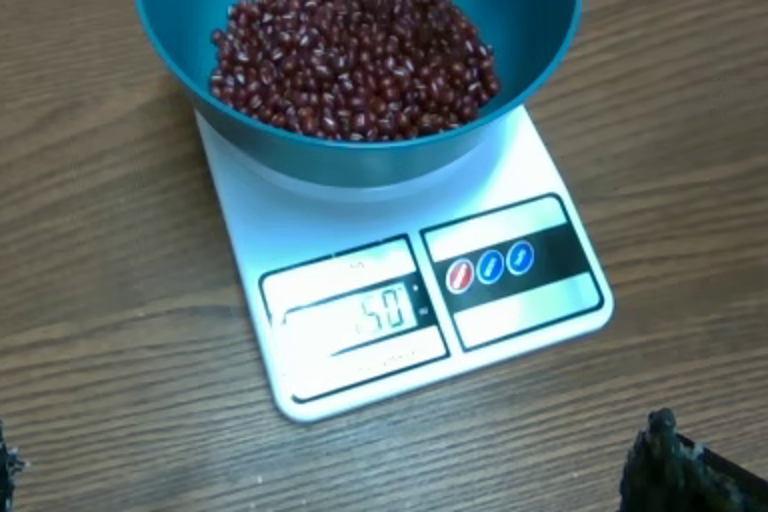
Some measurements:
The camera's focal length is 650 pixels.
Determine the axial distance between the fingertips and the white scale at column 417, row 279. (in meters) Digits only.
0.17
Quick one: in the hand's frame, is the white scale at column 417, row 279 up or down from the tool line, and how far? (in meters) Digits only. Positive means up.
-0.07
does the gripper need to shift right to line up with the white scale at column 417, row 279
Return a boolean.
true
